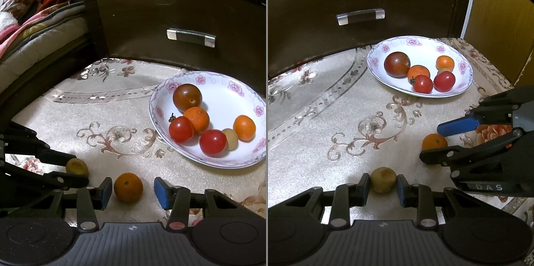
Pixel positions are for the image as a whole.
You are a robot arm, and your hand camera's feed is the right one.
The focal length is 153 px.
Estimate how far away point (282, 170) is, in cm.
16.5
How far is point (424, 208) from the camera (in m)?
0.072
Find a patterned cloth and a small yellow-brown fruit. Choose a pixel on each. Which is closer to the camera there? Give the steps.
Patterned cloth: at (310, 127), depth ≈ 19.8 cm
Small yellow-brown fruit: at (383, 179), depth ≈ 13.8 cm
Depths: 13.8 < 19.8
Closer: small yellow-brown fruit
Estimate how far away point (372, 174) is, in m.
0.144
